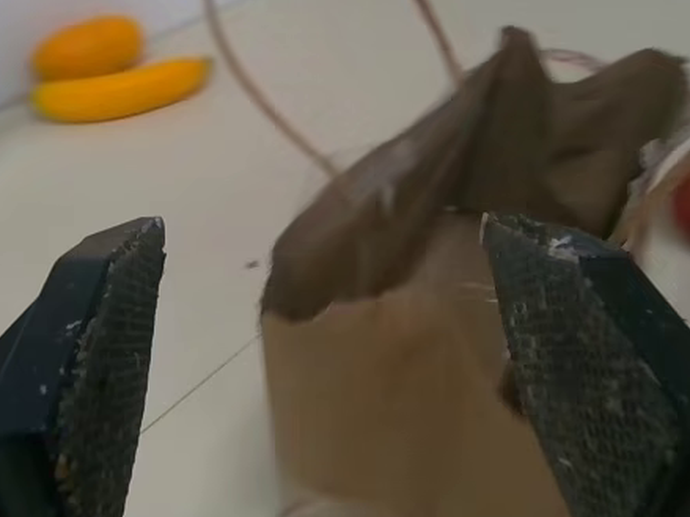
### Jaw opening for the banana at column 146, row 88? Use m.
Approximately 0.041 m

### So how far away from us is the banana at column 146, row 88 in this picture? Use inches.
Approximately 22.4 in

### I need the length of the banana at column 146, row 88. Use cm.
Approximately 16.6 cm

